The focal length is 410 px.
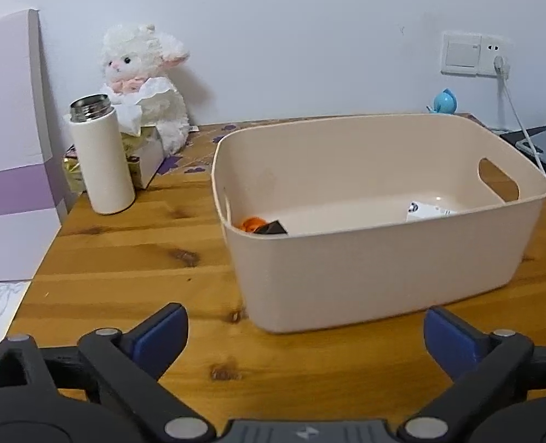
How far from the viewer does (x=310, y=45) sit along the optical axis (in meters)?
0.694

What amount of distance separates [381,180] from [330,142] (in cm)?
8.3

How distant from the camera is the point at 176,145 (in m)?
0.661

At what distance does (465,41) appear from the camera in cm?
69.2

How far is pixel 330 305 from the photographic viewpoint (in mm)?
316

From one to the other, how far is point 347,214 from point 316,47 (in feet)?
1.244

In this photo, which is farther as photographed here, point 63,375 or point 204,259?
point 204,259

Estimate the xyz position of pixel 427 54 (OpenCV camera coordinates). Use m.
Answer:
(0.298, -0.326, 0.711)

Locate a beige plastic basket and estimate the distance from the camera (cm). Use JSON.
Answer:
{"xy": [383, 270], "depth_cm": 29.8}

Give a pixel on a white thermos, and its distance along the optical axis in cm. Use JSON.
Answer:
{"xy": [102, 155], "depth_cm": 47.9}

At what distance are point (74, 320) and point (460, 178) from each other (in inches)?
18.14

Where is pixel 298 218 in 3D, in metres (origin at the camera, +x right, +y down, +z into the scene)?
(0.030, -0.004, 0.477)

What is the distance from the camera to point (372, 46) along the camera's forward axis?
0.700 meters

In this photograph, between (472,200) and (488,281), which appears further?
(472,200)

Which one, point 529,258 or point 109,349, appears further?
point 529,258

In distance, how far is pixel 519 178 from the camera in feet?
1.155

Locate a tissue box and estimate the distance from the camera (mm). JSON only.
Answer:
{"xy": [144, 153], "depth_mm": 572}

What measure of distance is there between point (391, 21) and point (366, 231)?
574 millimetres

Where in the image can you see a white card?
(430,210)

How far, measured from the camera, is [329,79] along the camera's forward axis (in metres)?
0.734

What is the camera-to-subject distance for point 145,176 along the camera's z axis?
1.889 ft

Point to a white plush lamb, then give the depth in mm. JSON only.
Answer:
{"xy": [148, 85], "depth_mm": 599}

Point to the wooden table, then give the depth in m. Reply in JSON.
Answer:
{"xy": [131, 259], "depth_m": 0.444}
